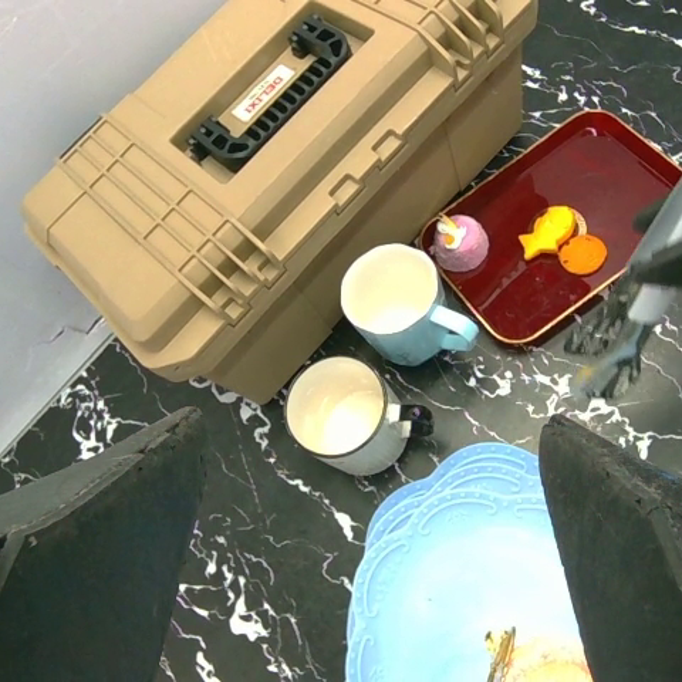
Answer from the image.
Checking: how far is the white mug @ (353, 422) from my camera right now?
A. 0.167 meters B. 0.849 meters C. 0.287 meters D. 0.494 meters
D.

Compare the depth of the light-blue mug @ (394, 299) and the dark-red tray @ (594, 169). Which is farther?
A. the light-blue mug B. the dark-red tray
B.

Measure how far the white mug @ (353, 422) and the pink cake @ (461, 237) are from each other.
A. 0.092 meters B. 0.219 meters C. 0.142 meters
B.

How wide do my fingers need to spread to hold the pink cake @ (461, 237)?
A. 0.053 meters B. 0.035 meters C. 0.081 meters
A.

